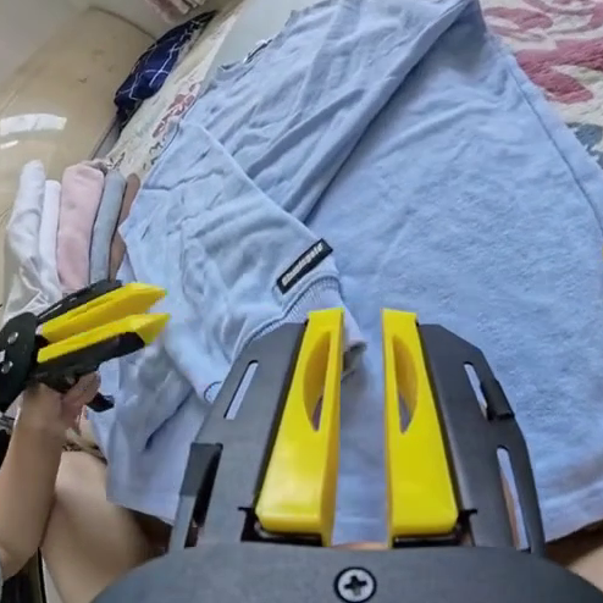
* **camera depth of the surface at (562, 416):** 14.4 cm
* **the surface at (552, 280)-to-surface at (357, 51) depth gap:** 18.7 cm
* **est. distance the surface at (254, 486) to the surface at (562, 416):** 17.2 cm
* **camera depth of the surface at (254, 486):** 6.4 cm
* **far object the surface at (106, 209) vs the surface at (483, 256):** the surface at (106, 209)
